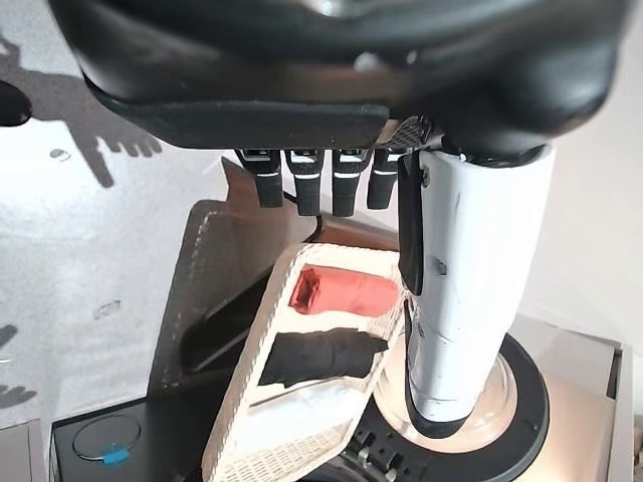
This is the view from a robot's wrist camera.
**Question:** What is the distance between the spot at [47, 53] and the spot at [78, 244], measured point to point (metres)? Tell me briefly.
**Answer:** Going straight from the spot at [47, 53] to the spot at [78, 244] covers 0.289 metres.

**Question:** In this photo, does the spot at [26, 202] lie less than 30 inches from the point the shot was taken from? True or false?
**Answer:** true

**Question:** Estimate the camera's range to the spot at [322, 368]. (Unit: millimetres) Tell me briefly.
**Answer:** The spot at [322, 368] sits 499 millimetres from the camera.

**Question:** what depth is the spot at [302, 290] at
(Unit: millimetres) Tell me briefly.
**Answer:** Measured from the camera, the spot at [302, 290] is 435 millimetres away.

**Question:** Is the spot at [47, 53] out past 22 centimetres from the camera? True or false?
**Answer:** true

